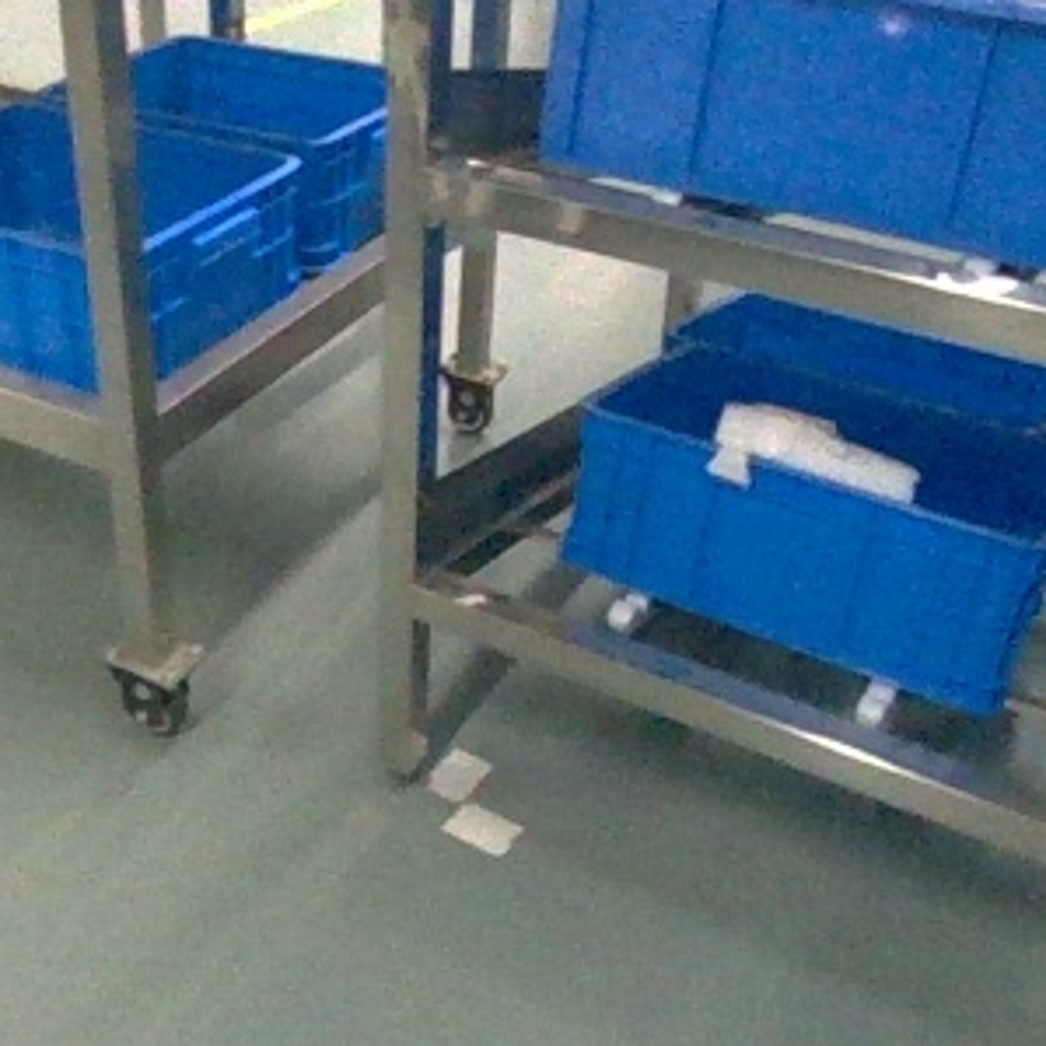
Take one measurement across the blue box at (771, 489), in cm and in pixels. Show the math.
True size ≈ 40.9 cm
Edge pixels: (587, 423), (1044, 588)
Size in pixels = √((1044 - 587)² + (588 - 423)²) = 486 px
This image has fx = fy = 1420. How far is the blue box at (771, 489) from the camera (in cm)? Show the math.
Distance = focal length × true size / size in pixels = 1420 × 40.9 / 486 = 119.5 cm
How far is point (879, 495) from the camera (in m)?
1.204
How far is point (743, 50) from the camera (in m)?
1.025
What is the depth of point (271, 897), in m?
1.346
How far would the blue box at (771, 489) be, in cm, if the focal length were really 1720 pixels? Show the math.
Distance = focal length × true size / size in pixels = 1720 × 40.9 / 486 = 144.7 cm
